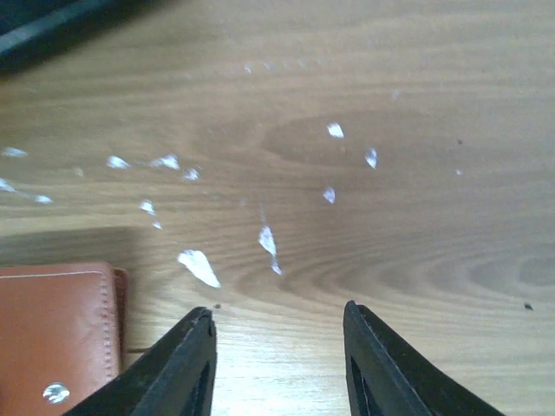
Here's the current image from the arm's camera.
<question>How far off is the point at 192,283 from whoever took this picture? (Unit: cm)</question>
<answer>15.9cm</answer>
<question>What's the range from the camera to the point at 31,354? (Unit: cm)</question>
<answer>13.7cm</answer>
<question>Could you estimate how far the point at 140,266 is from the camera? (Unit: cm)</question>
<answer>15.9cm</answer>
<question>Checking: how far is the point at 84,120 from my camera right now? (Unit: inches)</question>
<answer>6.4in</answer>
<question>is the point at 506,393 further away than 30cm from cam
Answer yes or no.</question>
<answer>no</answer>
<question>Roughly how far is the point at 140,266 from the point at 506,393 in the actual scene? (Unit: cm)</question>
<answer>18.2cm</answer>
